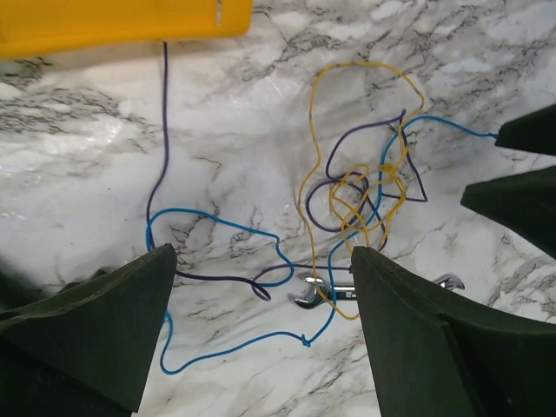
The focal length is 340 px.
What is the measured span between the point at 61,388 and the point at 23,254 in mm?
145

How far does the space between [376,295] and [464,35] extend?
0.724 ft

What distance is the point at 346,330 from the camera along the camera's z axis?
0.255 meters

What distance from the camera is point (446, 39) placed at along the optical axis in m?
0.235

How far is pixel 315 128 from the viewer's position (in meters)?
0.218

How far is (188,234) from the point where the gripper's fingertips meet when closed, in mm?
75

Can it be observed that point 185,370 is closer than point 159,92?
No

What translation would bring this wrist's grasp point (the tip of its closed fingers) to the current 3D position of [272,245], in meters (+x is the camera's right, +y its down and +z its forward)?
(0.001, 0.003, 0.075)

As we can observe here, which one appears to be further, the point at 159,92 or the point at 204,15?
the point at 159,92

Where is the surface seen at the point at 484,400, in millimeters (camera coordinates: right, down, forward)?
(37, 34, 62)

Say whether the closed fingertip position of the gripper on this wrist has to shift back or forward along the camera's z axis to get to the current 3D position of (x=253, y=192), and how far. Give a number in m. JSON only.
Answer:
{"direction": "forward", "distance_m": 0.064}

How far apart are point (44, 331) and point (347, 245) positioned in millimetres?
199

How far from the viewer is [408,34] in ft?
0.741

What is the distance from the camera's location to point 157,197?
196mm

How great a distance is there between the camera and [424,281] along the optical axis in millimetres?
102

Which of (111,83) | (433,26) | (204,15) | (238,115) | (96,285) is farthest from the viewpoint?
(433,26)

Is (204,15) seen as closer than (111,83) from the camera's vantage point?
Yes

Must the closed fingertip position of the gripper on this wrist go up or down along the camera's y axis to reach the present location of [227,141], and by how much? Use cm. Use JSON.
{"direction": "up", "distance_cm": 6.1}

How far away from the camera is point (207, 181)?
0.203 meters

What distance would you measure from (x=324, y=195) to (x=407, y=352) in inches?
5.80

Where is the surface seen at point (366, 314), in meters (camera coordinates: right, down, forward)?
(0.032, 0.039, 0.128)

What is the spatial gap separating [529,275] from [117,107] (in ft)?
1.177

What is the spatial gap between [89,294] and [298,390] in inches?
8.18

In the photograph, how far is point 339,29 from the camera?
21.0cm

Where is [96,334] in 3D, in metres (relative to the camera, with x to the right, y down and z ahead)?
(-0.045, 0.030, 0.082)

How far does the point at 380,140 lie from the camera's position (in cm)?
23.4

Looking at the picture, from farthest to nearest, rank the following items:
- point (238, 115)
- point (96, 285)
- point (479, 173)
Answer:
1. point (479, 173)
2. point (238, 115)
3. point (96, 285)
